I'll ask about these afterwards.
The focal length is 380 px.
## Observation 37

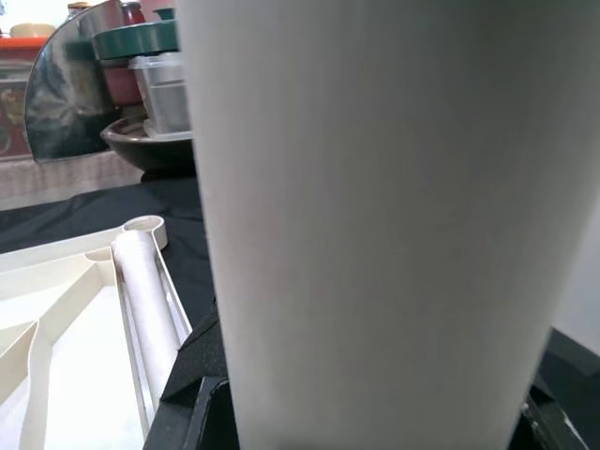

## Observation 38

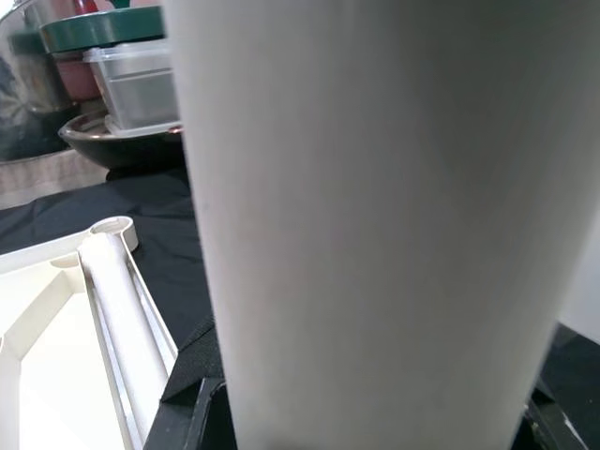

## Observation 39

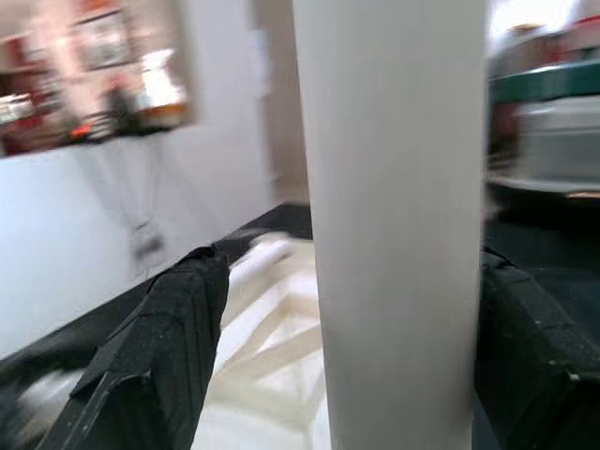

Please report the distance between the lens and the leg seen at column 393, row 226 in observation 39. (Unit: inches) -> 2.6 inches
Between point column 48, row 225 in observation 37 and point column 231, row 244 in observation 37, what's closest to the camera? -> Point column 231, row 244 in observation 37
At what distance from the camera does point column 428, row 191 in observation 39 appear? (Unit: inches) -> 2.5 inches
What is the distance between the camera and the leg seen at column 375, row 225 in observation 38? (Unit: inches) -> 1.8 inches
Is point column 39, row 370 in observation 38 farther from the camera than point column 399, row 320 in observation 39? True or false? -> True
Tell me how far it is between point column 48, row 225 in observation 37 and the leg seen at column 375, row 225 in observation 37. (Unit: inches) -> 27.1 inches
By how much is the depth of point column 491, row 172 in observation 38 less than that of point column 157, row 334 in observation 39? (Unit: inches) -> 0.8 inches
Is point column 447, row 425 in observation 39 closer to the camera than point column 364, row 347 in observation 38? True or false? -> False
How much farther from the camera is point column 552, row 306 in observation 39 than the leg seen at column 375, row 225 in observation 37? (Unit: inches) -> 0.8 inches
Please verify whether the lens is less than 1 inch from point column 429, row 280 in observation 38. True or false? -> False
